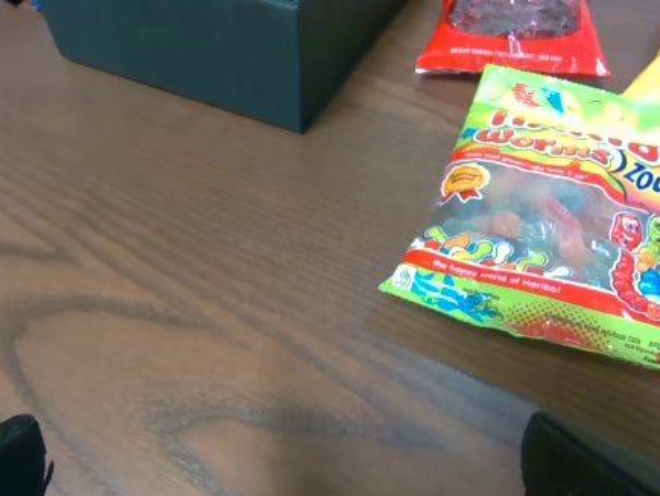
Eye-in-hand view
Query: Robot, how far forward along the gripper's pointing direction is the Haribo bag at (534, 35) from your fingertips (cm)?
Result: 26.4cm
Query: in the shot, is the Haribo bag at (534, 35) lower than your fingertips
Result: no
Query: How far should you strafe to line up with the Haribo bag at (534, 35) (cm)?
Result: right 15.8cm
